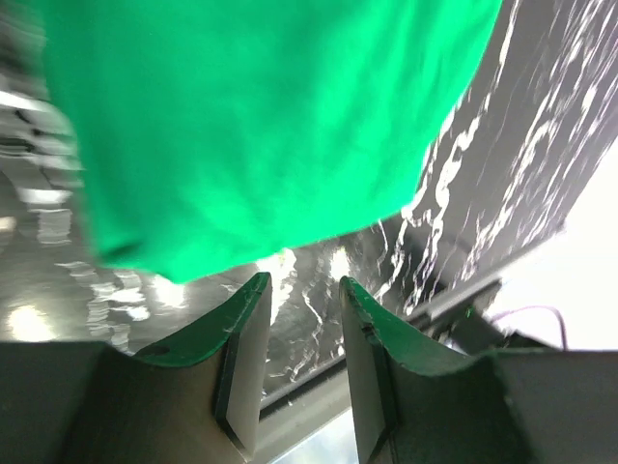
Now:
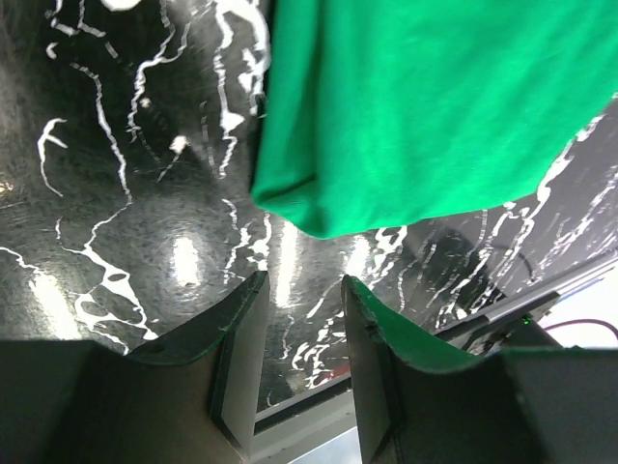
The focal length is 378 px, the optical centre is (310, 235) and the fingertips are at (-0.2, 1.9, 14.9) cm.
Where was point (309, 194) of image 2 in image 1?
[144, 253]
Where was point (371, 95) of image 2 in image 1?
[184, 156]
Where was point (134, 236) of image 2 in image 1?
out of view
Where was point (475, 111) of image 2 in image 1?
[300, 154]
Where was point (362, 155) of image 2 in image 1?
[197, 206]
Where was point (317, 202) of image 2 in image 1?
[156, 258]
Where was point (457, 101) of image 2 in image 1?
[279, 147]
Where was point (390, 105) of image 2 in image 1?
[210, 161]
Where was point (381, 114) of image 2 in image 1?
[204, 170]
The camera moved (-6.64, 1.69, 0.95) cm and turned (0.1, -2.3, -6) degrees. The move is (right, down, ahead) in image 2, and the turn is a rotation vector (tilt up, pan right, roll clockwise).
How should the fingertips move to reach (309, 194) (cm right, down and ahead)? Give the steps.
In image 1: (144, 253)
Lens distortion: small
Without the rotation = (144, 253) rotated by (-0.1, 2.3, 6) degrees = (161, 237)
Parallax in x = 161 − 309 = -148 px
Pixels from centre = 161 − 310 = -149 px
Depth = (focal length × move right − pixels from centre × move ahead) ÷ parallax = (378 × (-6.64) − (-149) × 0.95) ÷ (-148) = (-2509.92 − (-141.55)) ÷ (-148) = -2368.37 ÷ (-148) = 16.0 cm
Right of the camera = (x − centre x) × depth ÷ focal length = (309 − 310) × 16.0 ÷ 378 = 0.0 cm
Down from the camera = (y − centre y) × depth ÷ focal length = (194 − 235) × 16.0 ÷ 378 = -1.7 cm
From the fingertips = (right, down, depth) − fingertips = (0.0, -1.7, 16.0) − (-0.2, 1.9, 14.9) = (0.2, -3.6, 1.1) cm
Would closing now pinch that exact spot? no
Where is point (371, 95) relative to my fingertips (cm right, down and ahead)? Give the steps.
In image 1: (184, 156)
Lens distortion: small
Without the rotation = (184, 156) rotated by (-0.1, 2.3, 6) degrees = (209, 146)
Parallax in x = 209 − 371 = -162 px
Pixels from centre = 209 − 310 = -101 px
Depth = (focal length × move right − pixels from centre × move ahead) ÷ parallax = (378 × (-6.64) − (-101) × 0.95) ÷ (-162) = (-2509.92 − (-95.95)) ÷ (-162) = -2413.97 ÷ (-162) = 14.9 cm
Right of the camera = (x − centre x) × depth ÷ focal length = (371 − 310) × 14.9 ÷ 378 = 2.4 cm
Down from the camera = (y − centre y) × depth ÷ focal length = (95 − 235) × 14.9 ÷ 378 = -5.5 cm
From the fingertips = (right, down, depth) − fingertips = (2.4, -5.5, 14.9) − (-0.2, 1.9, 14.9) = (2.6, -7.4, 0.0) cm
Would closing now pinch that exact spot? no
